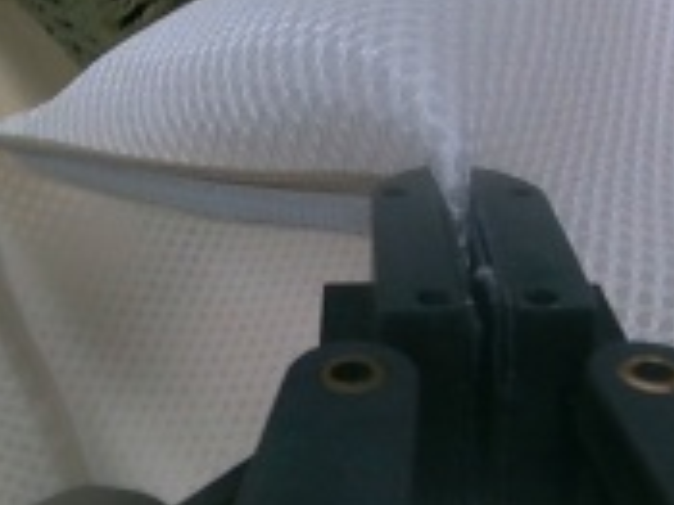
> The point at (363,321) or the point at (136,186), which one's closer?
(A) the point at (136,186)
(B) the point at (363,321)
B
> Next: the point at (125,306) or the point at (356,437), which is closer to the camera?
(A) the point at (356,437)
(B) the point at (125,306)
A
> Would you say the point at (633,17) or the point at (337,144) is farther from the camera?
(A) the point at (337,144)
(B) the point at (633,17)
B
